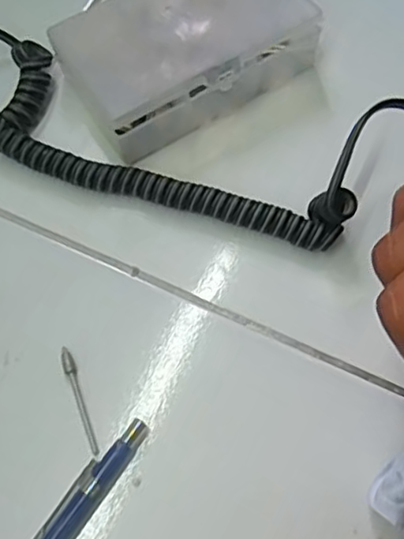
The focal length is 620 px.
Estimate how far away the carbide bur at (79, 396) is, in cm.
25.3
